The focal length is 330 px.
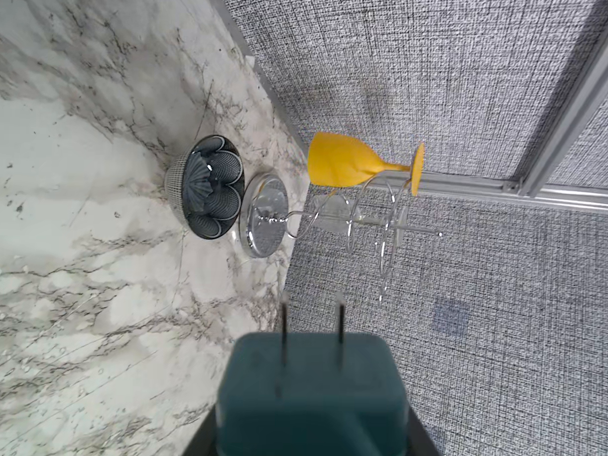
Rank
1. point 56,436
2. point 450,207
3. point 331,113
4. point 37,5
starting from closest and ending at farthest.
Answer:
point 37,5, point 56,436, point 331,113, point 450,207

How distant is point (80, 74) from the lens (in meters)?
0.284

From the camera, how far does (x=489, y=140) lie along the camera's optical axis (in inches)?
24.24

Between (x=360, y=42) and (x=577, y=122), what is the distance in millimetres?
337

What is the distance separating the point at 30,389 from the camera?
286mm

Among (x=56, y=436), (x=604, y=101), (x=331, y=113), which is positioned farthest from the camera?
(x=331, y=113)

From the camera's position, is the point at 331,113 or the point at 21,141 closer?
the point at 21,141

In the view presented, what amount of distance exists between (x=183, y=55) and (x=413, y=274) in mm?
593

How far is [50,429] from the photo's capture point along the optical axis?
308mm

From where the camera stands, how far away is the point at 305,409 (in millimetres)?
64

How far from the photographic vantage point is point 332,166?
0.513m

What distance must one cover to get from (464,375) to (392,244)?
10.81 inches

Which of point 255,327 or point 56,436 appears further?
point 255,327

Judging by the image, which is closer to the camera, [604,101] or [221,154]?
[221,154]

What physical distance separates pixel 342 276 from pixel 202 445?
2.344 ft

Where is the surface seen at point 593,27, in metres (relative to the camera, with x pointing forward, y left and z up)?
(0.388, -0.339, 0.221)

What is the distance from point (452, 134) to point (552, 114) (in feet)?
0.494

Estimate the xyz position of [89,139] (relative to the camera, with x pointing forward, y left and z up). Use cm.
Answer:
(29.9, 19.4, 7.5)

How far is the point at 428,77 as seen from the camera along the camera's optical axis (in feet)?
1.691

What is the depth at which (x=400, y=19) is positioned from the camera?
0.434 metres

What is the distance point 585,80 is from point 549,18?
10.7 centimetres

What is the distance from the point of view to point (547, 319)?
64.8 cm

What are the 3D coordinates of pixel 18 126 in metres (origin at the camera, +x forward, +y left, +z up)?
(0.249, 0.215, 0.072)
